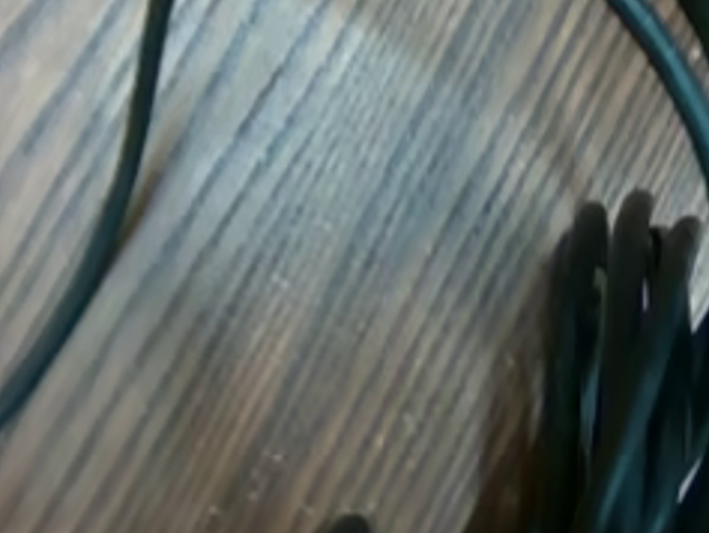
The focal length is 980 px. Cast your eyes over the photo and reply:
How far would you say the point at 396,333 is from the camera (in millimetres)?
182

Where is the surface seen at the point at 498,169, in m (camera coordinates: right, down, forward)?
(0.027, -0.018, 0.183)

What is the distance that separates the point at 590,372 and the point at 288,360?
5.4cm

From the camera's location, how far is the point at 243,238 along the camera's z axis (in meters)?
0.18

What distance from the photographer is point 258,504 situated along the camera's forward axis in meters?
0.18

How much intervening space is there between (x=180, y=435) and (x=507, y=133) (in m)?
0.08

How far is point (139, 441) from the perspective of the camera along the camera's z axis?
18.3 cm

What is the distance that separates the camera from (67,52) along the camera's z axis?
0.18 meters

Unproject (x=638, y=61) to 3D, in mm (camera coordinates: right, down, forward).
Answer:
(55, -40, 182)

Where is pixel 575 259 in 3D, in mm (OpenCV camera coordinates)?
(41, -1, 178)

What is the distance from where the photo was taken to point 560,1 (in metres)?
0.18

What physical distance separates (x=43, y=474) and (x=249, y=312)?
0.04 meters

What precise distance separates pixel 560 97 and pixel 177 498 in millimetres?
100

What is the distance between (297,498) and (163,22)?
8.8cm

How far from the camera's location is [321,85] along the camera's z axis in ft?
0.60

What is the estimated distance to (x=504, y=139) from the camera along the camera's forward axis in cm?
18.3

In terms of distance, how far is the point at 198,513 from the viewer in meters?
0.18

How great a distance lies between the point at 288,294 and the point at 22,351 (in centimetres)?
4.5
